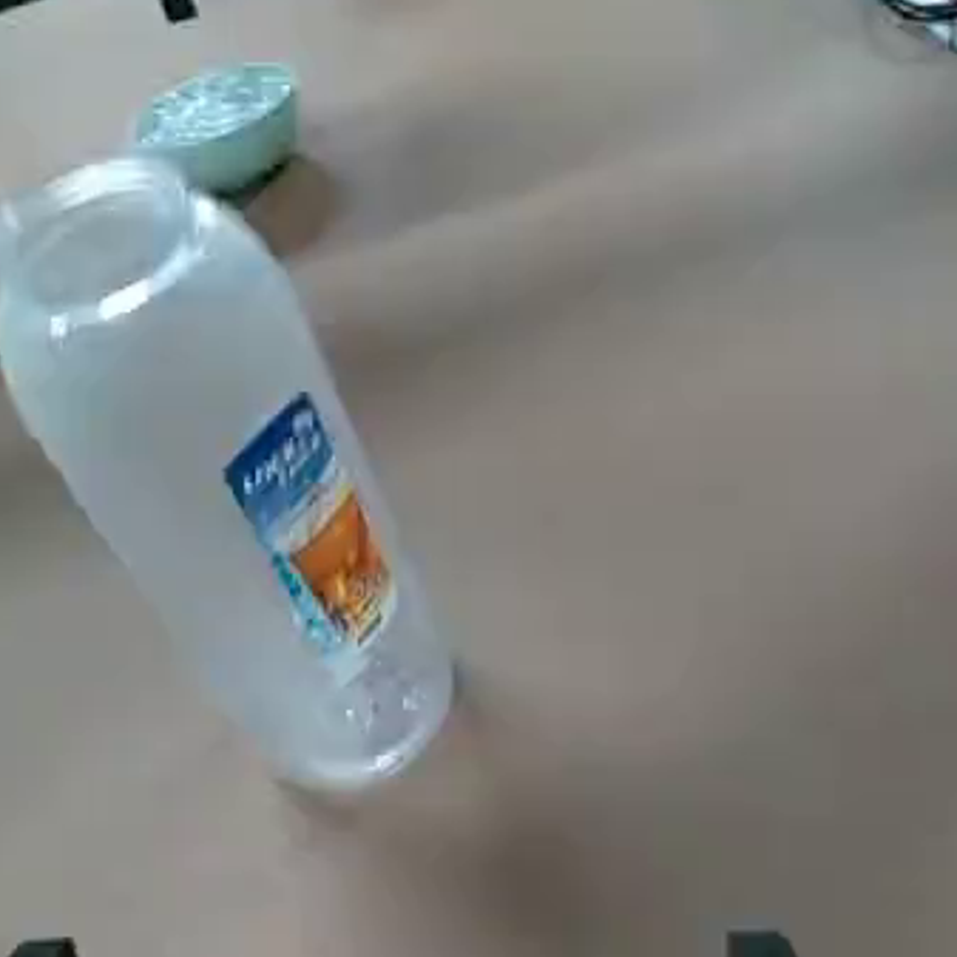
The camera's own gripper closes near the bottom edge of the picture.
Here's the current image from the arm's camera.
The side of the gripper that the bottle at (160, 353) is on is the left.
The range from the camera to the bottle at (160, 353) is 11.7 inches.
